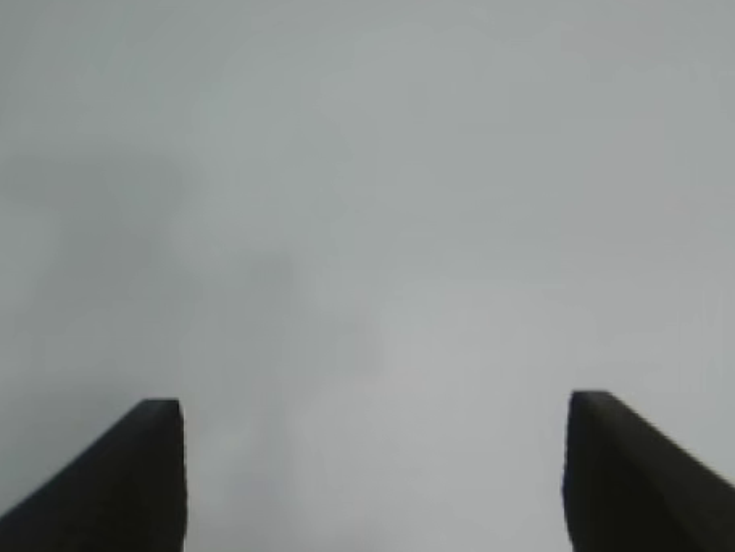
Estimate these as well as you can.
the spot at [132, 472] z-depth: 9.6 centimetres.
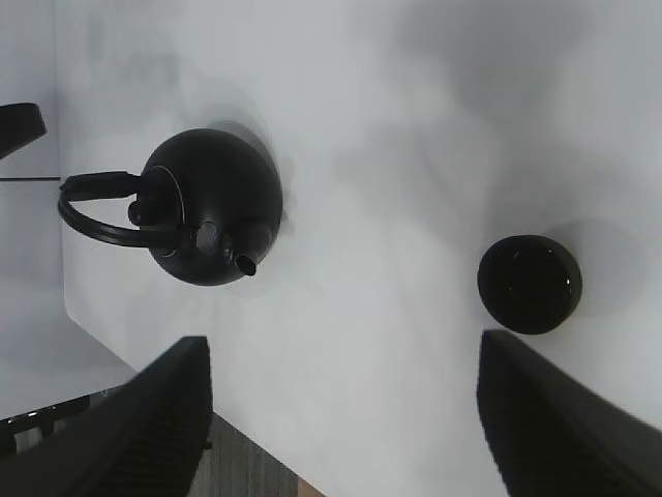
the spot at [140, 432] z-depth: 8.2 centimetres.
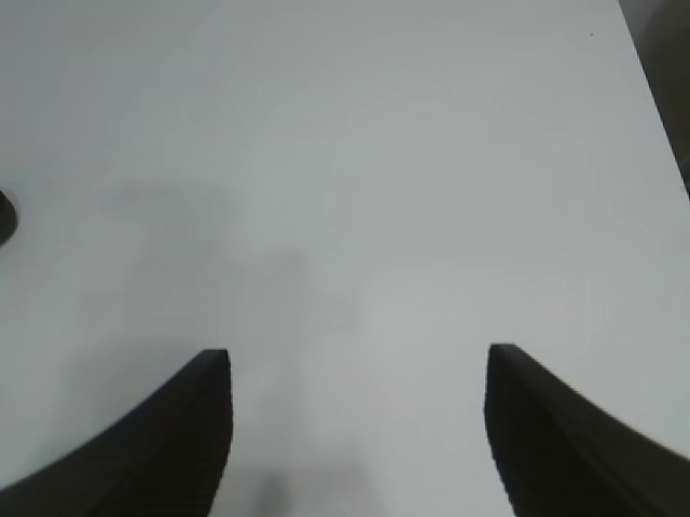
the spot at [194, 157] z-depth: 45.3 centimetres.
